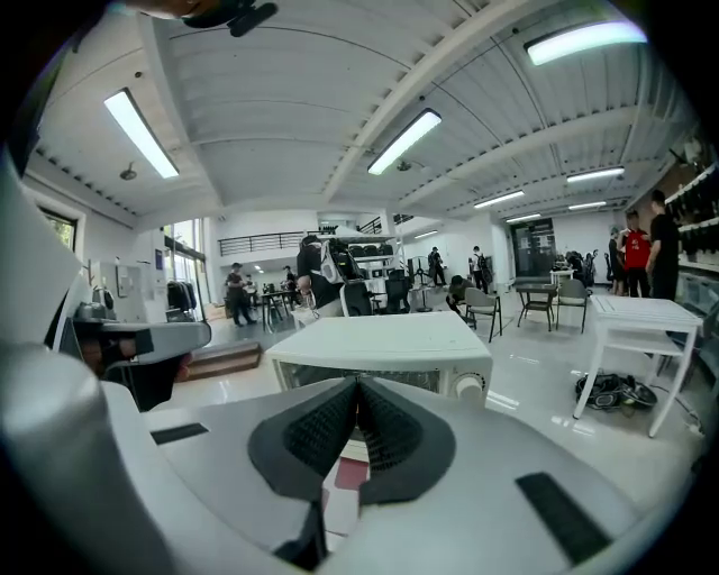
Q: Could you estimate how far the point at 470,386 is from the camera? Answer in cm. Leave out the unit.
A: 19.8
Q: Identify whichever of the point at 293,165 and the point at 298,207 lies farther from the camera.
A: point at 298,207
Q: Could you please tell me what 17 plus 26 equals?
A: 43
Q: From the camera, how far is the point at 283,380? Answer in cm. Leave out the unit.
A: 33.4
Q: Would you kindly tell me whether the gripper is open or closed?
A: Nearly closed, with the tips together
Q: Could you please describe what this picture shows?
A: A wide fisheye view from a gripper shows a bright, white-walled room with several people, tables, chairs and shelves, and a white box-shaped appliance just ahead.
